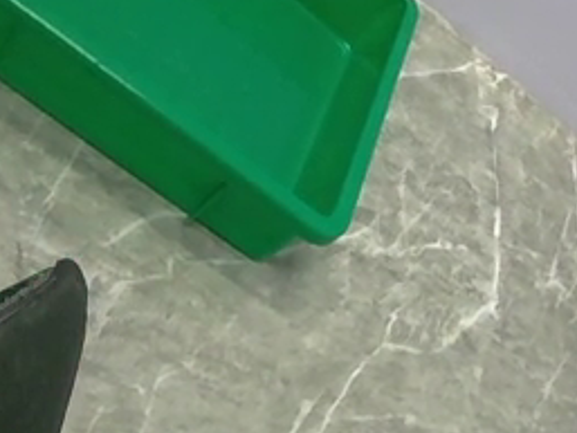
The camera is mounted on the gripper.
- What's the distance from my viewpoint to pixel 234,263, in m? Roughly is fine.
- About 0.48 metres
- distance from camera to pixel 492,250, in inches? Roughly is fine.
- About 25 inches
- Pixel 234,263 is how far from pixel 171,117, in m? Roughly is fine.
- About 0.10 metres
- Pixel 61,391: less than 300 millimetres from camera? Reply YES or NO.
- YES
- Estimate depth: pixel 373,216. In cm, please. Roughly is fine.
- About 56 centimetres
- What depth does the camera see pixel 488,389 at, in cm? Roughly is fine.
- About 55 centimetres
